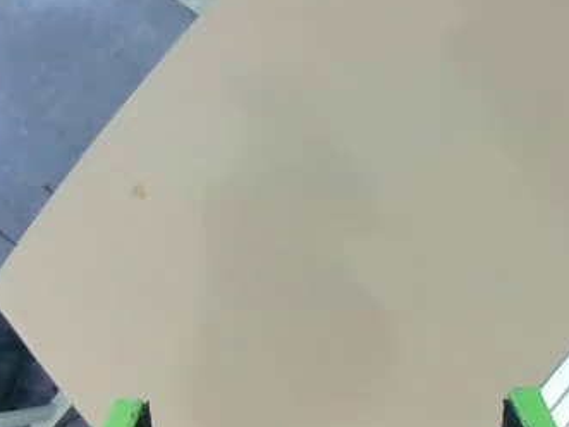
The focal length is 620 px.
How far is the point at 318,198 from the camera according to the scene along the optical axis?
0.694 meters

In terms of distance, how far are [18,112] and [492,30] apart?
173.3 centimetres

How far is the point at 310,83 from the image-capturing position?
0.721 metres

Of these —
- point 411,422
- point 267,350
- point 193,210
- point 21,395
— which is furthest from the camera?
point 21,395

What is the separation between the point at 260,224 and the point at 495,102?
298 millimetres

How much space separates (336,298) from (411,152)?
180mm

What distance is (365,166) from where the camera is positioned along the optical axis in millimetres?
685

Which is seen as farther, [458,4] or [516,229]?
[458,4]

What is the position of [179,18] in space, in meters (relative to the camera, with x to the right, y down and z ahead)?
(-0.327, -0.599, 1.842)

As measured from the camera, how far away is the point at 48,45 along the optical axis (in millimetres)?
1982

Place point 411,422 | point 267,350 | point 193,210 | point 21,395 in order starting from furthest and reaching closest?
point 21,395 > point 193,210 > point 267,350 > point 411,422

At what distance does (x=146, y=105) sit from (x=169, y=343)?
299mm

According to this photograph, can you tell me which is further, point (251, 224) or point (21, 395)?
point (21, 395)

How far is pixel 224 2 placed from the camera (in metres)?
0.776

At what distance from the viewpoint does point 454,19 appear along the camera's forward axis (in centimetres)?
68.4

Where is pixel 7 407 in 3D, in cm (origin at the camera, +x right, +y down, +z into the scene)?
(-87.9, 59.5, 176.8)

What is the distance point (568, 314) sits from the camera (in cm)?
59.5

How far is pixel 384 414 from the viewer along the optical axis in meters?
0.632

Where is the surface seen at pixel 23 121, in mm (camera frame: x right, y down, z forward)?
(-876, -311, 1954)

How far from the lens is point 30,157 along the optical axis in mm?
1919

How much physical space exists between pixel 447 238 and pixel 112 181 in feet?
1.371

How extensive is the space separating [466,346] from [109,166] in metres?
0.487

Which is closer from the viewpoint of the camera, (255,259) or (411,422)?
(411,422)
